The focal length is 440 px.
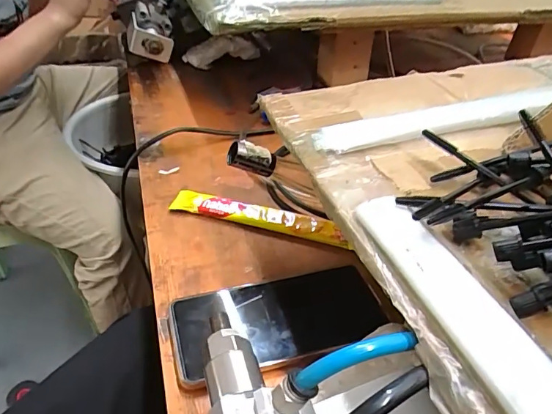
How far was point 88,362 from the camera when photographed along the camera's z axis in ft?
1.35

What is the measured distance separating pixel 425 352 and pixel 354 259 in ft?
0.72

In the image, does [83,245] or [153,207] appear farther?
[83,245]

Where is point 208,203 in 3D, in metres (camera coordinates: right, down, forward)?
(-0.068, -0.004, 0.441)

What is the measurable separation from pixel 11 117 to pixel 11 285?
2.619 feet

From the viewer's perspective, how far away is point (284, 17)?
0.54m

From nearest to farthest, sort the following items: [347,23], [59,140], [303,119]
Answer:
[303,119] → [347,23] → [59,140]

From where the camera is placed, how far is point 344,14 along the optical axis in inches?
23.30

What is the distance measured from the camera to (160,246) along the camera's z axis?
41.2 centimetres

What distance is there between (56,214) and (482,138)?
691 mm

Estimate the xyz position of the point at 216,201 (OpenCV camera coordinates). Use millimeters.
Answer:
(-60, -5, 441)

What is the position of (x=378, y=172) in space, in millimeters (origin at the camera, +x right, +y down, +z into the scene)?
(65, -22, 280)

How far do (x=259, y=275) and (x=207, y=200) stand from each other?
10.8cm

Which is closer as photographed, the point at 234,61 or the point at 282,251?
the point at 282,251

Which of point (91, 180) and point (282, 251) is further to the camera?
point (91, 180)

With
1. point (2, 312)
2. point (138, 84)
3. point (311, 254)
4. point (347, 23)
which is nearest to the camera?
point (311, 254)

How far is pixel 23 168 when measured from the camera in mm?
735

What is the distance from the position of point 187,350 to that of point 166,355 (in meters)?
0.02

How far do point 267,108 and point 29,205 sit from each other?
1.883 feet

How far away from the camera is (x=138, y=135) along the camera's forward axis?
56.2cm

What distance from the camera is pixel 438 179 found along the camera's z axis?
268 mm

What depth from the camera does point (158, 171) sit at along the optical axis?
1.637ft

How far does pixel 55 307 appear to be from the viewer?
4.612ft
